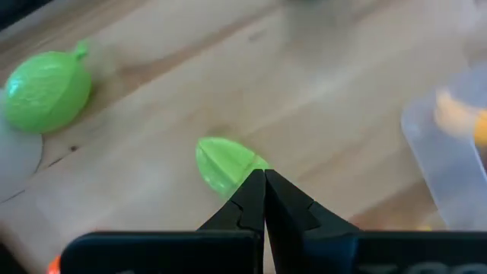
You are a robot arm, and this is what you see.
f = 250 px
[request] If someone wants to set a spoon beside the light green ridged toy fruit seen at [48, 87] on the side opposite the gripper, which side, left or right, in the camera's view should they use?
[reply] left
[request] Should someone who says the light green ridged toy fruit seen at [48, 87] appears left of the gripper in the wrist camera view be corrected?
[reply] no
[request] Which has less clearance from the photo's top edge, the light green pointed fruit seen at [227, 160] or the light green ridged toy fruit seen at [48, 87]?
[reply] the light green ridged toy fruit
